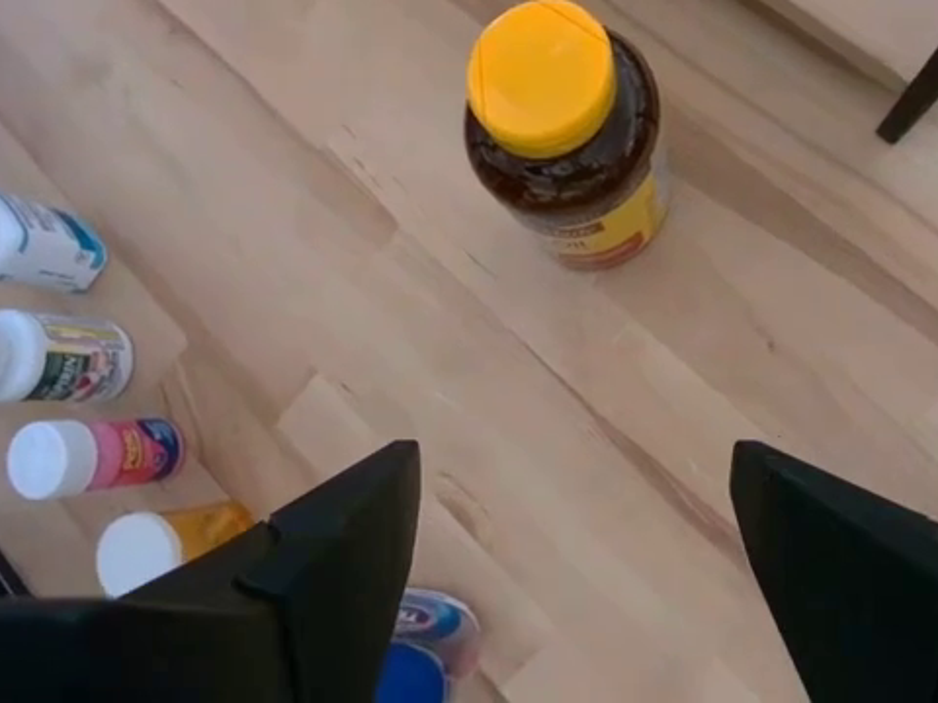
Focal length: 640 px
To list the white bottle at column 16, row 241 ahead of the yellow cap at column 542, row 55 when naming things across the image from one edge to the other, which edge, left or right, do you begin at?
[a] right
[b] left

[b]

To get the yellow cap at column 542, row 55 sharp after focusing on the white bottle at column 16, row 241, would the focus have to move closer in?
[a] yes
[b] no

[a]

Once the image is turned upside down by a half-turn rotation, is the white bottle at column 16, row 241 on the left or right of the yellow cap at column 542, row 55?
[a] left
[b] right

[b]

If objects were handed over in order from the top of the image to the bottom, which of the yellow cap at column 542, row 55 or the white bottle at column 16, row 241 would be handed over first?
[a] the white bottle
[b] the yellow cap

[b]

